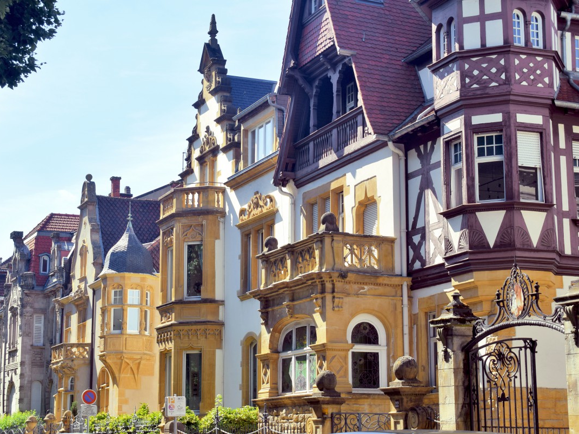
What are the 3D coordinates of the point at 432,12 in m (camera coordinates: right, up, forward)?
(3.31, 4.74, 23.23)

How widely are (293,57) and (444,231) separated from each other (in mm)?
8827

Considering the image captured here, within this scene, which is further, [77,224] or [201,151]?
[77,224]

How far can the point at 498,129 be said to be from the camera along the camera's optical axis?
2119 cm

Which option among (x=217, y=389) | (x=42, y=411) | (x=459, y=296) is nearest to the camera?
(x=459, y=296)

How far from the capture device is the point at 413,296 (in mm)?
23974

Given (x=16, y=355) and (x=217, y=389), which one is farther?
(x=16, y=355)

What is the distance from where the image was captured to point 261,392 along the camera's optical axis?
2595 centimetres

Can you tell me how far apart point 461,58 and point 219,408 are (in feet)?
41.5

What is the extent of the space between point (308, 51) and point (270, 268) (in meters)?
6.36

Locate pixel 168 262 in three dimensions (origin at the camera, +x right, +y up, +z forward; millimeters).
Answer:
(-4237, -1608, 34941)

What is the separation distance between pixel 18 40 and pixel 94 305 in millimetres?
25221

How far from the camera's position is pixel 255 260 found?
103 feet

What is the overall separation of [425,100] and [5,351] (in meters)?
43.2

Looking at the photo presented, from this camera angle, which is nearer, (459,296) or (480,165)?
(459,296)

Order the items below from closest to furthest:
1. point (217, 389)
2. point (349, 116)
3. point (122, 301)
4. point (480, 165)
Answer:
point (480, 165) < point (349, 116) < point (217, 389) < point (122, 301)

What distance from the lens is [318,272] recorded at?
2316cm

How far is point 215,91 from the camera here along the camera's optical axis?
35.1 meters

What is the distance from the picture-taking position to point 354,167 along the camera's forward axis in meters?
25.9

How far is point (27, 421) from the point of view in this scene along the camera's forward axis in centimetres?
3485

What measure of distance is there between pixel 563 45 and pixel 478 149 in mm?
3841

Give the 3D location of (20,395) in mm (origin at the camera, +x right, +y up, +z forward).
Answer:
(-14586, -9685, 54153)

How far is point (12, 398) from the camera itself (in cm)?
5733
